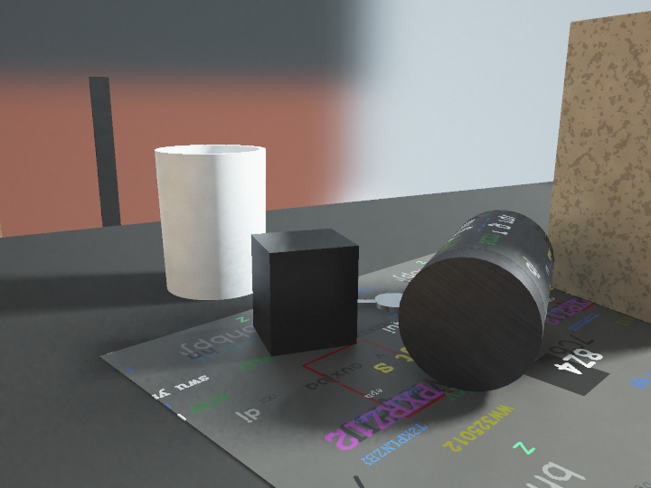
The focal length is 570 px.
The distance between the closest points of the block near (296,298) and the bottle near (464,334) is 2.7 cm.
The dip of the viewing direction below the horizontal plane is 14°.
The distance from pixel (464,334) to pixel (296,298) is 7.8 cm.
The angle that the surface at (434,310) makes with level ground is 90°.
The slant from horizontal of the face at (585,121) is 90°.
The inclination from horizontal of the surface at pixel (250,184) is 89°.
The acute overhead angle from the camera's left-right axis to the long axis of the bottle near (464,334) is 67°.
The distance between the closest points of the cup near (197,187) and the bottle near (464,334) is 11.1 cm.
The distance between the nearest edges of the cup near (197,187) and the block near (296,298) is 4.7 cm.
